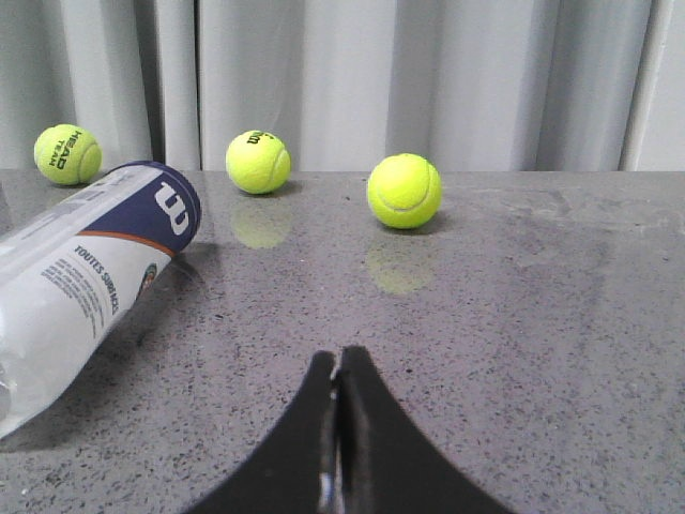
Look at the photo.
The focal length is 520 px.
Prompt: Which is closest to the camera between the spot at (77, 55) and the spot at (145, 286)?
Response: Pretty sure it's the spot at (145, 286).

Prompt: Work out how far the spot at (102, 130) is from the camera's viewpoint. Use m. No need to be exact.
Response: Its depth is about 0.56 m.

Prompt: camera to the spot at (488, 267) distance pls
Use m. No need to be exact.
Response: About 0.36 m from the camera.

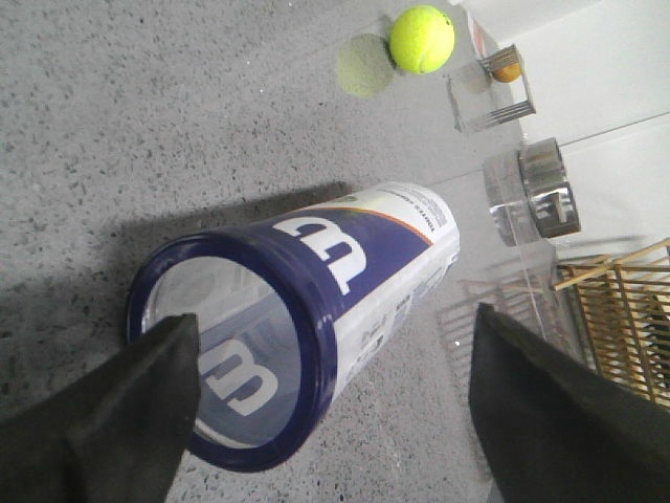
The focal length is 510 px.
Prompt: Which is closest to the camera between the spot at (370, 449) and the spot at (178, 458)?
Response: Pretty sure it's the spot at (178, 458).

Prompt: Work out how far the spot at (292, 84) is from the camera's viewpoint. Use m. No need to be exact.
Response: Its depth is about 0.31 m.

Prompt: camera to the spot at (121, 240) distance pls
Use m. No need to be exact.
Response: About 0.18 m from the camera.

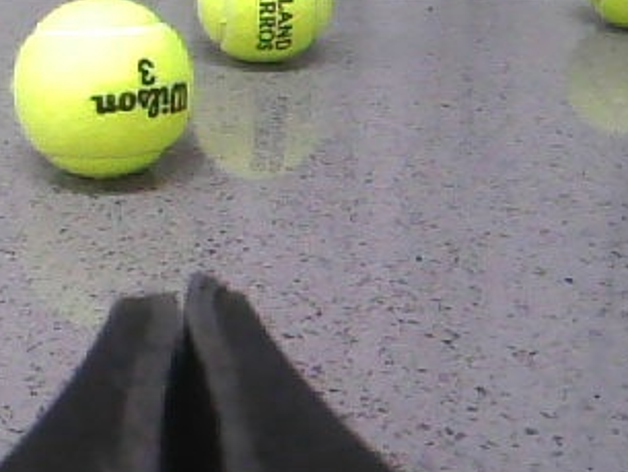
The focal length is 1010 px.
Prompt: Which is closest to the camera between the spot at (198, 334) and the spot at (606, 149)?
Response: Pretty sure it's the spot at (198, 334).

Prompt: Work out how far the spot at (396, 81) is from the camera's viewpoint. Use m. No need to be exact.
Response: Its depth is about 0.50 m.

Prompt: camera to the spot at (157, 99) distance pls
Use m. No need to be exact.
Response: About 0.35 m from the camera.

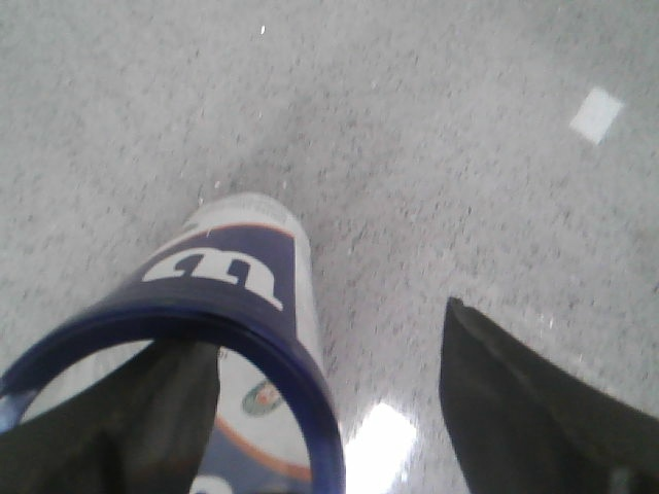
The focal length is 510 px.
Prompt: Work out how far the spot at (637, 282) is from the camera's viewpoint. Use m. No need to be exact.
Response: Its depth is about 0.33 m.

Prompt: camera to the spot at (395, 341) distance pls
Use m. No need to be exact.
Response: About 0.30 m from the camera.

